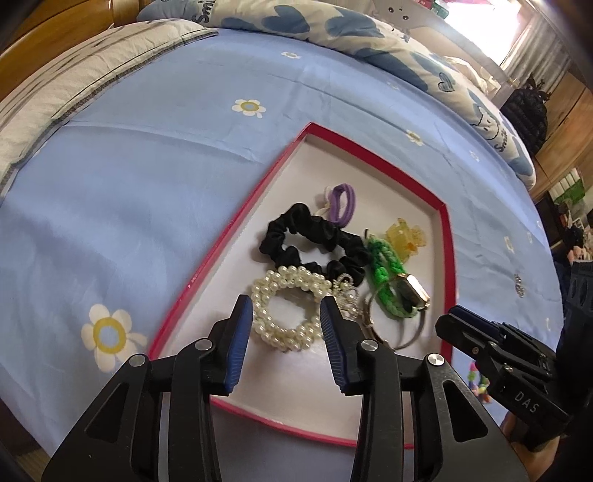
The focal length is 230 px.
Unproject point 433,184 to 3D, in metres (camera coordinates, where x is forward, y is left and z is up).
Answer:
(0.307, -0.241, 0.097)

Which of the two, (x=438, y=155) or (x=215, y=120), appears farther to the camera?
(x=438, y=155)

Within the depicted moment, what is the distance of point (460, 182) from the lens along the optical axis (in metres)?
0.344

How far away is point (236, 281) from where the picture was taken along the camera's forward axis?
0.159 metres

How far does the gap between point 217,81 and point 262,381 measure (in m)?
0.401

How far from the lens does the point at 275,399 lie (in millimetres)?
126

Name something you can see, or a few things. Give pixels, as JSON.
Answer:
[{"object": "quilt", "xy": [334, 26]}, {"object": "bright window", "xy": [486, 26]}, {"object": "dark puffer jacket", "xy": [526, 114]}]

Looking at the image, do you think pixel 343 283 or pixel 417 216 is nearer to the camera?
pixel 343 283

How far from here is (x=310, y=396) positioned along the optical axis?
0.132m

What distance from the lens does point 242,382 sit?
0.126 meters

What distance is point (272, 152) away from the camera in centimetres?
23.5

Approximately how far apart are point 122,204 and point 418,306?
0.884 ft

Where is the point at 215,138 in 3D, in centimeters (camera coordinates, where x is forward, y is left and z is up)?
(22.5, 7.7, 11.6)

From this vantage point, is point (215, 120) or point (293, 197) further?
point (215, 120)

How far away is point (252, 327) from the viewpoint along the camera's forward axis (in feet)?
0.477

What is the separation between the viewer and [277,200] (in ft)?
0.678

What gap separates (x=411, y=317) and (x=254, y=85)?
1.264ft

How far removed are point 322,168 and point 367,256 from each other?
12.0 centimetres
